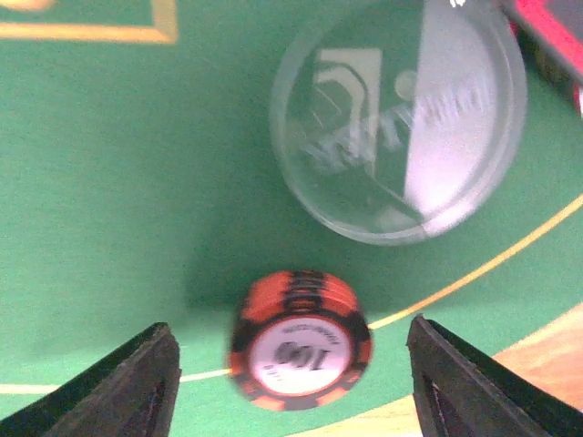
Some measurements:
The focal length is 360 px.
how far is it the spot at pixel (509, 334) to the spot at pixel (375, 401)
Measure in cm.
5.3

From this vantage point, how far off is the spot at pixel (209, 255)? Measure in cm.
9.8

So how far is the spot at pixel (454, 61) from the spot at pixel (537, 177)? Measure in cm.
4.6

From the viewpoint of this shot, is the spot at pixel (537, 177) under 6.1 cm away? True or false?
false

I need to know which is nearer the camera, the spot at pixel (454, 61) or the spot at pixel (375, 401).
spot at pixel (454, 61)

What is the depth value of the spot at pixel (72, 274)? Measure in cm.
9.5

